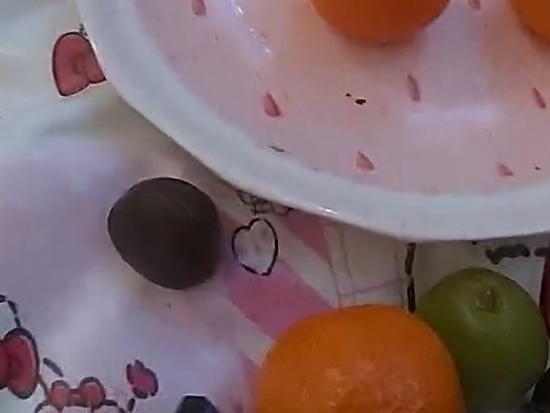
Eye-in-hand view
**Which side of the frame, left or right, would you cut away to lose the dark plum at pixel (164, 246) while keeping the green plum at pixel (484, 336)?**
left

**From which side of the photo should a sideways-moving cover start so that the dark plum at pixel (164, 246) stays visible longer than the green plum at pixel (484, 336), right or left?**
right

